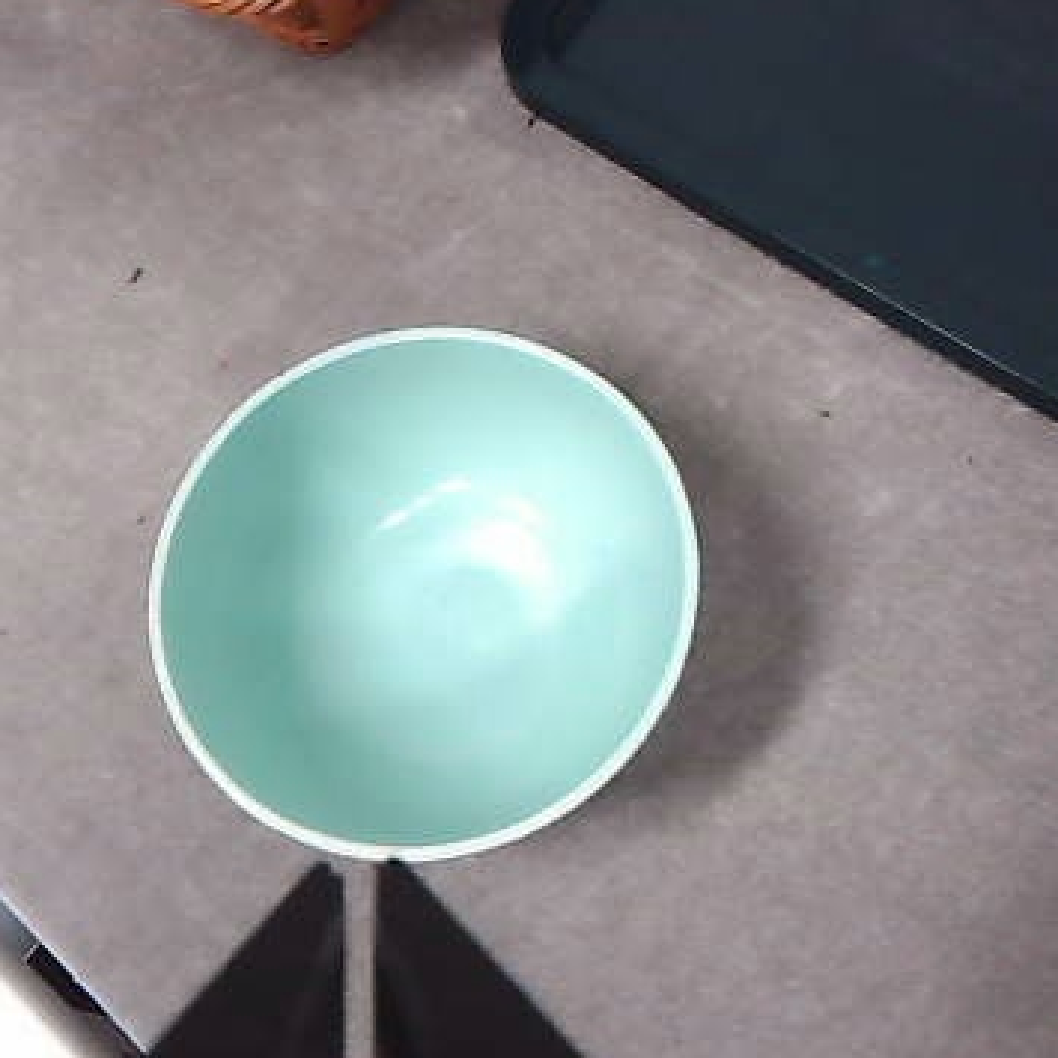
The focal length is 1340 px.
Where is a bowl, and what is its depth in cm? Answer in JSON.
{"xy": [424, 579], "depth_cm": 34.4}
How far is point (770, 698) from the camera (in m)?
0.315
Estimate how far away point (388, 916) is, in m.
0.108
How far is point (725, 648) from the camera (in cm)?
32.2
